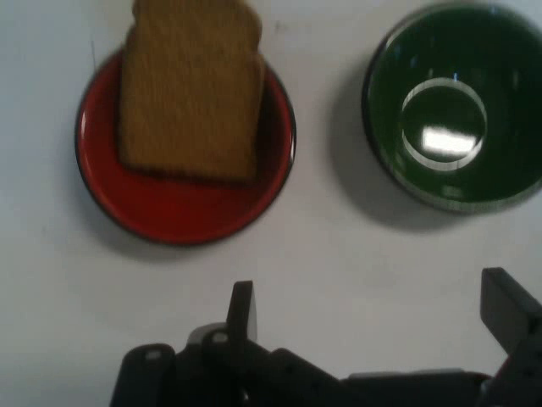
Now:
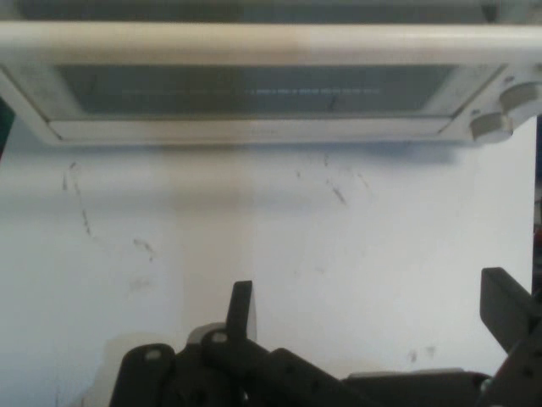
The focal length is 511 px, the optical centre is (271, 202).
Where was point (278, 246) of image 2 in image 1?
out of view
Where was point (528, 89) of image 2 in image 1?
out of view
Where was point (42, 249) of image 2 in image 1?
out of view
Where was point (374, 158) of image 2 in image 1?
out of view
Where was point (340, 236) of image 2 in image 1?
out of view
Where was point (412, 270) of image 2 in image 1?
out of view
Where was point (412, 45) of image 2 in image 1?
out of view
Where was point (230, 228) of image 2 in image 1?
out of view
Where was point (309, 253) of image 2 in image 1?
out of view
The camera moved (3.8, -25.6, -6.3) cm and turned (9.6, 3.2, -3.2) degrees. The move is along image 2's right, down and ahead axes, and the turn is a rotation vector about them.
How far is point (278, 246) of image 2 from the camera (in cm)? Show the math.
In image 1: out of view, so can't triangulate
Estimated depth ≈ 54.9 cm
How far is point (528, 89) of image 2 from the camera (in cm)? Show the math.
In image 1: out of view, so can't triangulate
Estimated depth ≈ 44.5 cm
